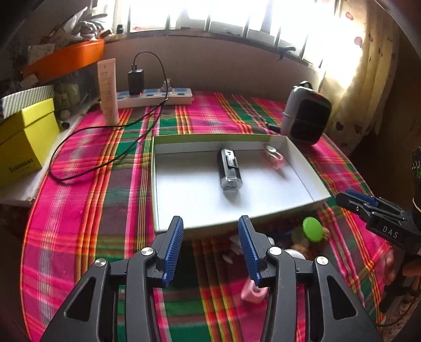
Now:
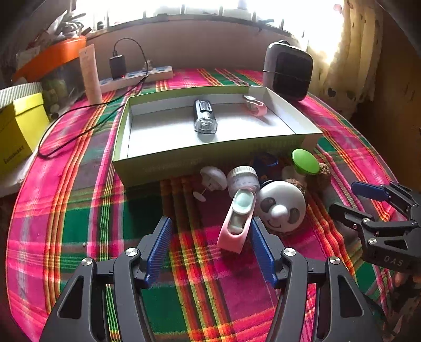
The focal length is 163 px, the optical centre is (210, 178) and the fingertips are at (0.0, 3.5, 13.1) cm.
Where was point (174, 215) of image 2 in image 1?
[205, 271]
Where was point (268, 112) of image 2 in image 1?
[285, 164]
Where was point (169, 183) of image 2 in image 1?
[200, 244]
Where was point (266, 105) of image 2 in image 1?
[284, 155]
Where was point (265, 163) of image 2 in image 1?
[282, 233]
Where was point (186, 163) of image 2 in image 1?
[219, 232]
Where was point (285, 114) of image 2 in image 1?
[300, 168]
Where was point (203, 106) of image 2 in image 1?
[229, 160]
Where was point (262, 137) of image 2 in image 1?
[281, 211]
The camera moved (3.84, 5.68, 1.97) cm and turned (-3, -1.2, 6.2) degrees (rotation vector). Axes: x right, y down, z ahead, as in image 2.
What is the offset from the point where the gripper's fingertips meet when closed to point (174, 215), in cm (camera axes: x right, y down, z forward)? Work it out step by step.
Match in image 1: (205, 271)
Lens distortion: too large to triangulate
Depth ≈ 13.0 cm
Right of the camera ≈ -3.0 cm
Down from the camera ≈ 3.1 cm
Offset = (right, down, depth) - fingertips = (-3.0, 3.1, 13.0) - (0.0, 3.5, 13.1) = (-3.0, -0.4, -0.1) cm
Is that point where the fingertips would close? maybe
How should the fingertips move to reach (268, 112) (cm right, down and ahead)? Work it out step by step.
Match in image 1: (285, 164)
Lens distortion: too large to triangulate
Depth ≈ 25.5 cm
Right of the camera ≈ 10.2 cm
Down from the camera ≈ -11.7 cm
Offset = (right, down, depth) - fingertips = (10.2, -11.7, 25.5) - (0.0, 3.5, 13.1) = (10.2, -15.2, 12.4) cm
Is that point where the fingertips would close? no
